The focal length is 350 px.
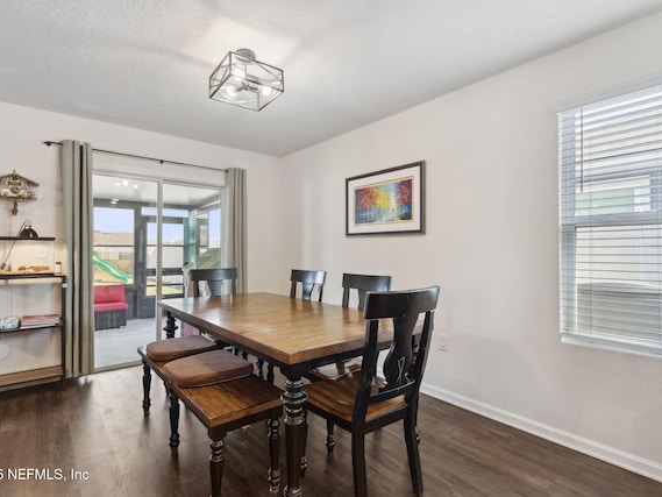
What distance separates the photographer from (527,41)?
2.10 meters

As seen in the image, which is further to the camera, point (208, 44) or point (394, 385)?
point (208, 44)

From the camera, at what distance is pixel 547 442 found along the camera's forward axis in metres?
2.15

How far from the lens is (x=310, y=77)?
8.40ft

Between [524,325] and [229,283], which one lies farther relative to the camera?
[229,283]

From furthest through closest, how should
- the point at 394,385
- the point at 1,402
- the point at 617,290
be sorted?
the point at 1,402, the point at 617,290, the point at 394,385

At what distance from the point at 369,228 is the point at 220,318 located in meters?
1.87

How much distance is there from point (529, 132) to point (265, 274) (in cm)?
338

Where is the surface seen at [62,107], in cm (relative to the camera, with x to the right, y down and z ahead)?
(-241, -126, 313)

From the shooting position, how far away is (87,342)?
3.27m

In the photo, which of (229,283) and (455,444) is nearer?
(455,444)

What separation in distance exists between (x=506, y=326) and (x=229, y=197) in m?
3.30

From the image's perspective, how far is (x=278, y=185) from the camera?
190 inches

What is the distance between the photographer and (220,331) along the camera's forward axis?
179 centimetres

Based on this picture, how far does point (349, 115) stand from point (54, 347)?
3.52 m

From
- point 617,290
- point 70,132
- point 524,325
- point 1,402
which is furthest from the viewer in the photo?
point 70,132

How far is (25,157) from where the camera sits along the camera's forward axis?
3125 millimetres

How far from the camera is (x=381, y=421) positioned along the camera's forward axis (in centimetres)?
157

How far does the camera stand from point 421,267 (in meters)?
3.00

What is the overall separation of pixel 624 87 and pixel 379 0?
1.44 metres

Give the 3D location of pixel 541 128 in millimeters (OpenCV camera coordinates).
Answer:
(1381, -786, 2275)

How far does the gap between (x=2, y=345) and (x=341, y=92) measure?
11.9 ft

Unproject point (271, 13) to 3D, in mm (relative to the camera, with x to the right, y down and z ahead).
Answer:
(-318, -1257, 1862)
